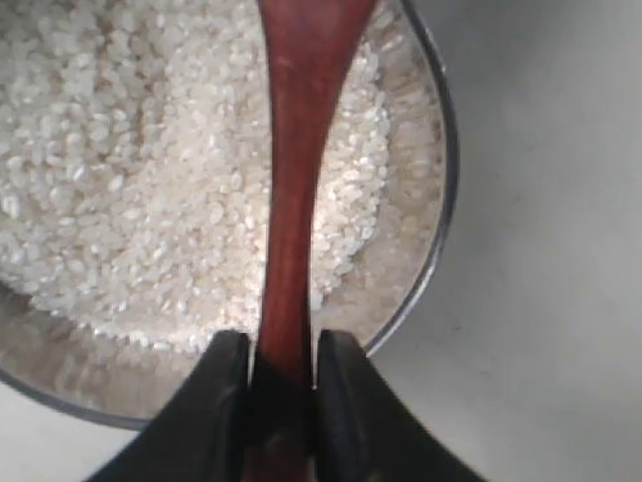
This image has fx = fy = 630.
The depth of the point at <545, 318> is 9.6 inches.
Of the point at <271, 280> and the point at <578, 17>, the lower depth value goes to the point at <271, 280>.
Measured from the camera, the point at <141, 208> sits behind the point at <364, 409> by 3.5 inches.
